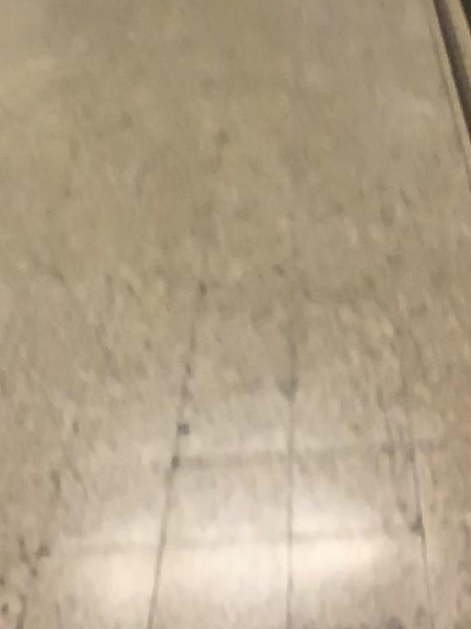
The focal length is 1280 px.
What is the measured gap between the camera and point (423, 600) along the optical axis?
6.03 feet

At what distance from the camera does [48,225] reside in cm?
303

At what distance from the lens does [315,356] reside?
2399 mm

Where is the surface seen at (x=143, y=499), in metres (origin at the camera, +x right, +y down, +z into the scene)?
(-0.15, 0.29, 2.10)

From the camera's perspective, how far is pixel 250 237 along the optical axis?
9.31 feet

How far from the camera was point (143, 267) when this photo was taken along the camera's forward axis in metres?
2.78

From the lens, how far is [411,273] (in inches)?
103

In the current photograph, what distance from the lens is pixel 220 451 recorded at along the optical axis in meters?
2.18

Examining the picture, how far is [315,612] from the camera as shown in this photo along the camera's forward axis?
1845 mm

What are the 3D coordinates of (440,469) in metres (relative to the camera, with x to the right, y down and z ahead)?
(0.32, 0.24, 2.04)

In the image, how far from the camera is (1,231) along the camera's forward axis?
9.97 ft
